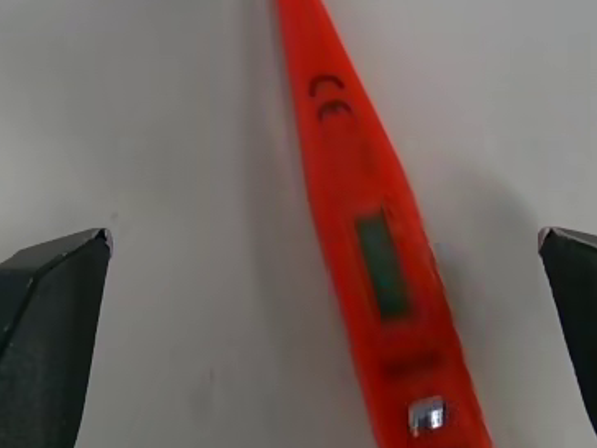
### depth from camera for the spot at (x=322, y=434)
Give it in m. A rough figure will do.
Its depth is about 0.10m.

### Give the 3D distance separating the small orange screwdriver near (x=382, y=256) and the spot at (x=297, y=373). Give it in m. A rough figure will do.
That's roughly 0.02m.

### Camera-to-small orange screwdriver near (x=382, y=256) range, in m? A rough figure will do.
Looks like 0.10m.

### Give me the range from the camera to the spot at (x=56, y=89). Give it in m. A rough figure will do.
Roughly 0.11m from the viewpoint.

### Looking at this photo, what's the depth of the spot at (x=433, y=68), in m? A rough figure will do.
Roughly 0.11m.

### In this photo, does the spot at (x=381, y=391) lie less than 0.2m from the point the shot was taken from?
Yep

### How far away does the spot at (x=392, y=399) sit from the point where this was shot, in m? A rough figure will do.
Depth: 0.10m.

